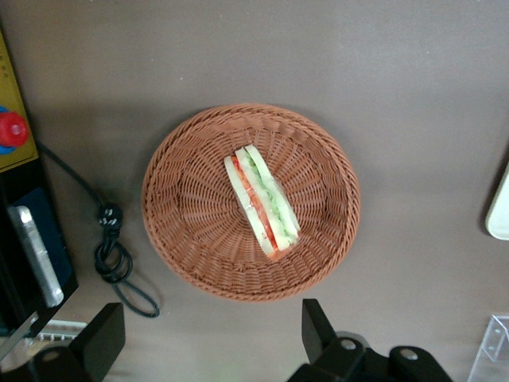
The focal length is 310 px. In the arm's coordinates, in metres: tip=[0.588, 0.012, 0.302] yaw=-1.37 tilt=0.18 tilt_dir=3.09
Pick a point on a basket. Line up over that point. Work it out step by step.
Basket: at (318, 263)
Going straight down, the gripper lands at: (254, 173)
Offset right in the image ≈ 0.092 m
Offset up in the image ≈ -0.143 m
Image right, in the arm's axes = (cos(yaw), sin(yaw)) = (cos(-1.37), sin(-1.37)) = (0.199, -0.980)
Image up, in the arm's axes = (-sin(yaw), cos(yaw)) = (0.980, 0.199)
Move = offset right × image right + offset up × image up = 0.092 × (0.199, -0.980) + (-0.143) × (0.980, 0.199) = (-0.122, -0.119) m
Target = tip + move = (0.588, 0.012) + (-0.122, -0.119) = (0.466, -0.107) m
Length of the move = √((-0.122)² + (-0.119)²) = 0.170 m
Already lined up (within 0.02 m)? 0.170 ≥ 0.02, so no
